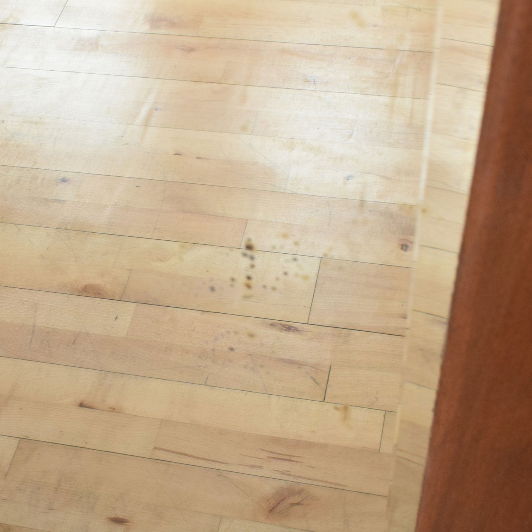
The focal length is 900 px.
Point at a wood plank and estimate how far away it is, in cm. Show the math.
Position in the image: (274, 457)
Edges: (157, 438), (389, 474)
Size in pixels = √((389 - 157)² + (474 - 438)²) = 235 px
Real size ≈ 27.0 cm
Distance from the camera = focal length × real size / size in pixels = 900 × 27.0 / 235 = 103.4 cm
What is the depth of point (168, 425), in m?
1.07
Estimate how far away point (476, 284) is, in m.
0.47
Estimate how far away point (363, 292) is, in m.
1.12
